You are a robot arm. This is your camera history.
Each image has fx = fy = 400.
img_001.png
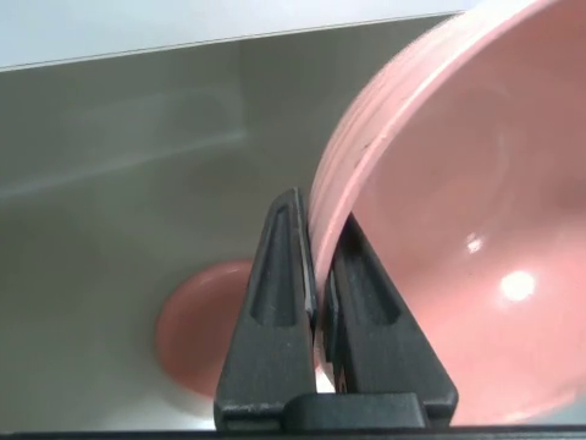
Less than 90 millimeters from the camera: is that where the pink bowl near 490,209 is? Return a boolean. false
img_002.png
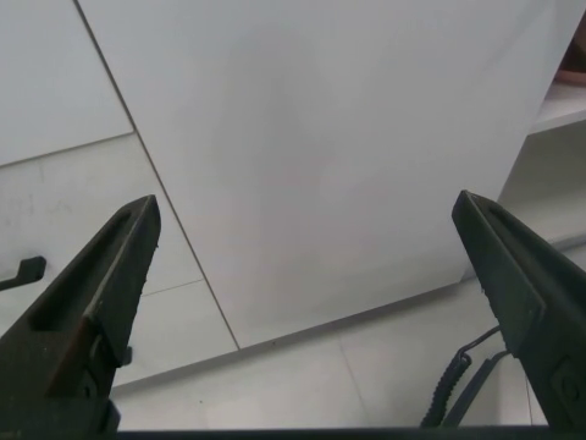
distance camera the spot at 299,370 about 734 millimeters
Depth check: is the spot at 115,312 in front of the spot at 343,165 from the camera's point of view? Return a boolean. true
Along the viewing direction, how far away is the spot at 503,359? about 730 millimeters
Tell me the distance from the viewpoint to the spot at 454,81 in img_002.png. about 376 millimeters
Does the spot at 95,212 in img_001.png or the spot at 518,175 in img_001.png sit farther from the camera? the spot at 95,212 in img_001.png
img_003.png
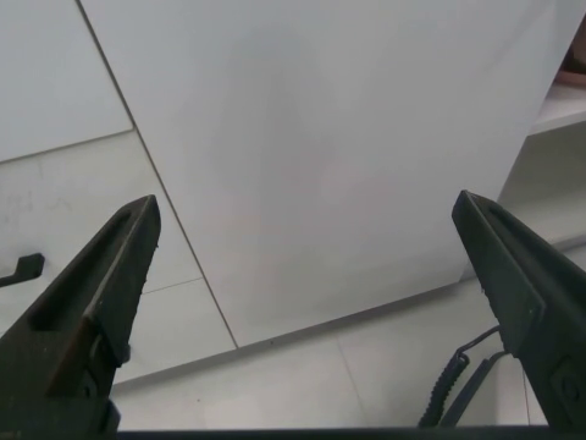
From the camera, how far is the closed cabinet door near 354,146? about 396 millimeters
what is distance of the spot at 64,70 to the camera about 262 millimeters
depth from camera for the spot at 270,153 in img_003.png about 370 millimeters
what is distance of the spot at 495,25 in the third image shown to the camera about 344 millimeters
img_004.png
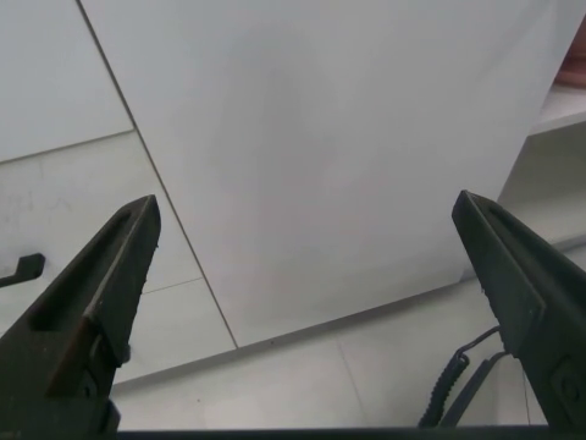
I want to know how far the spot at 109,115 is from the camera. about 294 millimeters
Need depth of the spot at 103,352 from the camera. about 84 millimeters
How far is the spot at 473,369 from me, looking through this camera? about 724 millimeters
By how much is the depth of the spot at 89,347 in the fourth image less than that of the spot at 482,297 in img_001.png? 85 millimeters
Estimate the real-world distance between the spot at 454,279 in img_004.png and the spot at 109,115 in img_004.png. about 620 millimeters
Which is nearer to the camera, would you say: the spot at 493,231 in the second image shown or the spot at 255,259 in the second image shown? the spot at 493,231 in the second image shown
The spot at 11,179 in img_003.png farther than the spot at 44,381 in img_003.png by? about 244 millimeters
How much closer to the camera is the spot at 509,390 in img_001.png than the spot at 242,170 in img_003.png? 223 millimeters
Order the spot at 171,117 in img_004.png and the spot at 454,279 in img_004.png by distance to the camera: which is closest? the spot at 171,117 in img_004.png
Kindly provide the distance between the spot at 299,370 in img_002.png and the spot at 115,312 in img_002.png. about 695 millimeters
